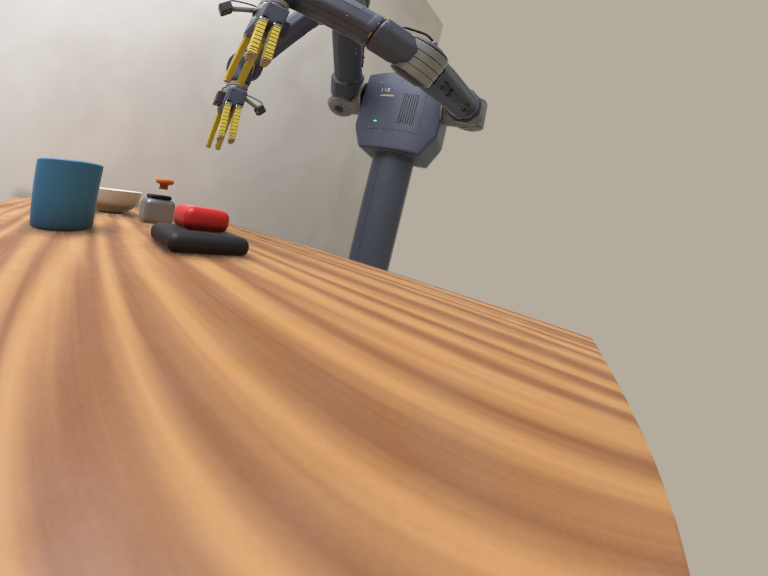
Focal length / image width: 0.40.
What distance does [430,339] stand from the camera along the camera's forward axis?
196mm

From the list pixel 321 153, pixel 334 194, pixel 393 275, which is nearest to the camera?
pixel 393 275

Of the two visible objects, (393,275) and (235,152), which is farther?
(235,152)

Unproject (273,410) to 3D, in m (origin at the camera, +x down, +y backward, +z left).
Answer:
(0.037, -0.084, 0.034)

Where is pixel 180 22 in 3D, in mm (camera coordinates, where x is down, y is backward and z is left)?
(-895, -585, 686)

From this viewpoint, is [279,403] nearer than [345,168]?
Yes

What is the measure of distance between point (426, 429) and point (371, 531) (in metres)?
0.047

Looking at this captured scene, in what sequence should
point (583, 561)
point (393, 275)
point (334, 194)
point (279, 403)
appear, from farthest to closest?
point (334, 194) → point (393, 275) → point (279, 403) → point (583, 561)

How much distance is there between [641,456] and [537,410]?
57 millimetres

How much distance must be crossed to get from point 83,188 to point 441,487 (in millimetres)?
418

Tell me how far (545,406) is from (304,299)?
17.1 centimetres

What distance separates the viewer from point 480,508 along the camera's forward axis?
0.198ft

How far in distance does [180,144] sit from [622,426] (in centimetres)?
120.5

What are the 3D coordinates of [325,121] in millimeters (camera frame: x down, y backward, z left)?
(-795, -1296, 279)

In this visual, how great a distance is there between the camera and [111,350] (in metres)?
0.078

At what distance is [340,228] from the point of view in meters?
1.630

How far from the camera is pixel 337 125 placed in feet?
4.479

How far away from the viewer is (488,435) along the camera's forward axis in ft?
0.314

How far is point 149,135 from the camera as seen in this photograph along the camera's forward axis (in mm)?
697

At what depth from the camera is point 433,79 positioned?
0.545 m

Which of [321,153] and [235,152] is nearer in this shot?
[235,152]

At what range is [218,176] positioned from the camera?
97.1 centimetres

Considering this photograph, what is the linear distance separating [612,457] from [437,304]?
0.249 meters
